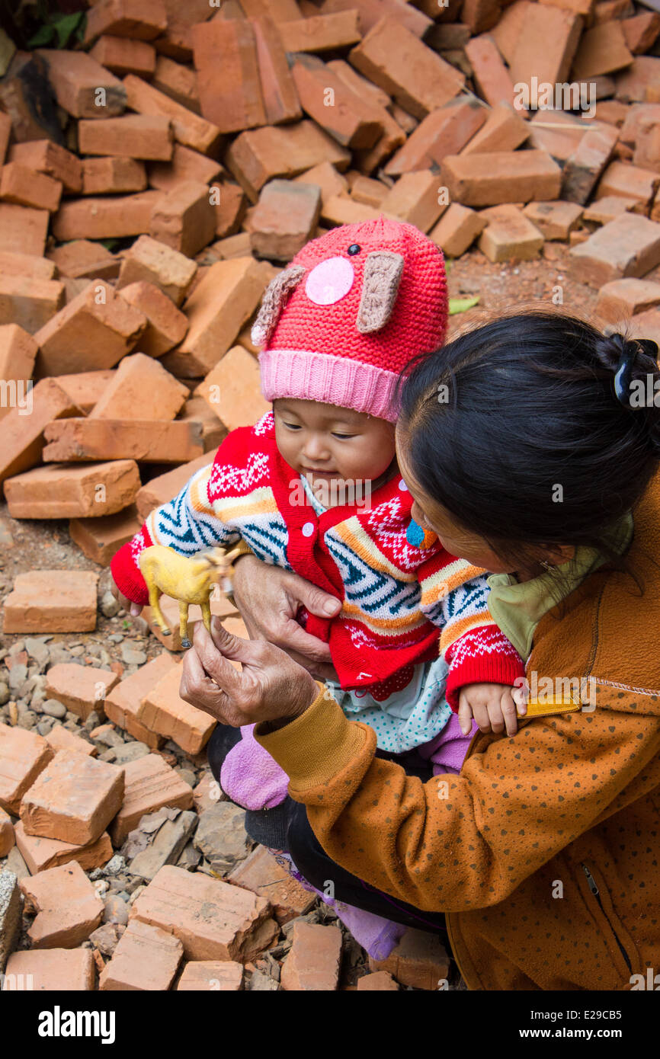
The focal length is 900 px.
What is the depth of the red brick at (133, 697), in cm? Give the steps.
Edge pixels: (169, 653), (151, 749)
True size ~ 32.1 cm
Apparent size = sqrt((169 - 151)**2 + (749 - 653)**2) = 98 px
Depth = focal length * true size / apparent size = 900 * 32.1 / 98 = 294.8 cm
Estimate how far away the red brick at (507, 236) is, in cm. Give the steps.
Edge pixels: (478, 241), (544, 240)
True size ~ 35.5 cm
Apparent size = sqrt((544 - 478)**2 + (241 - 240)**2) = 66 px
Depth = focal length * true size / apparent size = 900 * 35.5 / 66 = 484.1 cm
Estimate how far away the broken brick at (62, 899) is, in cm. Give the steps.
Edge pixels: (71, 861), (71, 948)
True size ~ 22.5 cm
Apparent size = 948 - 861 = 87 px
Depth = focal length * true size / apparent size = 900 * 22.5 / 87 = 232.8 cm
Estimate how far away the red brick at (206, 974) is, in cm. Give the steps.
Edge pixels: (180, 976), (243, 976)
True size ~ 15.1 cm
Apparent size = 243 - 180 = 63 px
Depth = focal length * true size / apparent size = 900 * 15.1 / 63 = 215.7 cm
